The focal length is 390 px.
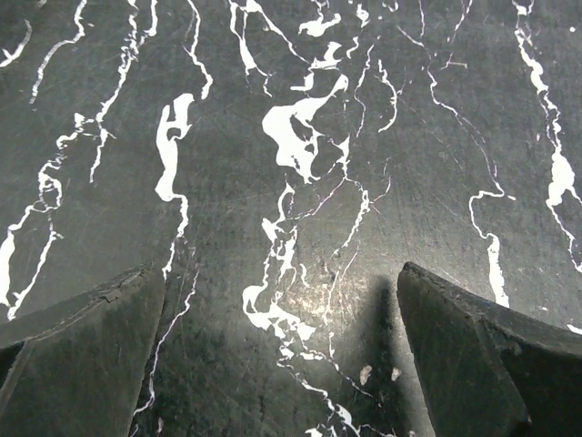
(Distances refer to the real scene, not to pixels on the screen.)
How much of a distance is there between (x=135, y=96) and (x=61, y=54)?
4.3cm

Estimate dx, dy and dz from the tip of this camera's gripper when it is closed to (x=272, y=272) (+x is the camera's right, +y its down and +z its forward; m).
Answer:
(-0.003, 0.003, 0.008)

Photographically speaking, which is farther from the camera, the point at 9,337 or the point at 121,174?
the point at 121,174

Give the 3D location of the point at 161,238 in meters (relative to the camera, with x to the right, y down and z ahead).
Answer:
(-0.052, 0.008, 0.158)

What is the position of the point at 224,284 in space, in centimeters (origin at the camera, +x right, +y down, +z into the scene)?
(-2.6, 2.6, 15.5)

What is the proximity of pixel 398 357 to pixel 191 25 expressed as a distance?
17.8 centimetres

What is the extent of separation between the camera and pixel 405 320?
0.144m

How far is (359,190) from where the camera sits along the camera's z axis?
17.2 centimetres

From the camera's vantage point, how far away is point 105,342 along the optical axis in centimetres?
10.0

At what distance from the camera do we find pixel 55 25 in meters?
0.186

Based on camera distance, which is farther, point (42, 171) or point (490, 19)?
point (490, 19)

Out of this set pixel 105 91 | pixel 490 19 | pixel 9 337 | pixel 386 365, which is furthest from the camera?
pixel 490 19

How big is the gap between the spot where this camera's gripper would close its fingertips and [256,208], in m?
0.030

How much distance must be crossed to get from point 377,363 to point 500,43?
0.567 ft

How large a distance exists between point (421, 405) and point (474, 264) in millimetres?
61

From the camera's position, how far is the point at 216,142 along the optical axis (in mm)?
174

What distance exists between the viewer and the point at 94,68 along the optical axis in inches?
7.11

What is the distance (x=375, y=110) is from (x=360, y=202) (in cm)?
4.7

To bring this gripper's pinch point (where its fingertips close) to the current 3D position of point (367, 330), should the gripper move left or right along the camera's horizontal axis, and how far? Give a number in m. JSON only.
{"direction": "right", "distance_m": 0.034}

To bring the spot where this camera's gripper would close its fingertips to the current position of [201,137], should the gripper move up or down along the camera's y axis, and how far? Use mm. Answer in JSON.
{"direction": "up", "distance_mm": 55}

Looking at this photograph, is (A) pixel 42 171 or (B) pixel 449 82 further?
(B) pixel 449 82

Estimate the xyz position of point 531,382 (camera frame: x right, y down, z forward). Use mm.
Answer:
(43, 29, 70)

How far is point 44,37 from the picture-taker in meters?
0.184

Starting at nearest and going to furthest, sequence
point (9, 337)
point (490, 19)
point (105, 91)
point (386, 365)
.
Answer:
1. point (9, 337)
2. point (386, 365)
3. point (105, 91)
4. point (490, 19)

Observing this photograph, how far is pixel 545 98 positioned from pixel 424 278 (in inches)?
5.28

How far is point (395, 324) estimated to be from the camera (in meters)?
0.155

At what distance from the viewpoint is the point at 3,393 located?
0.209 ft
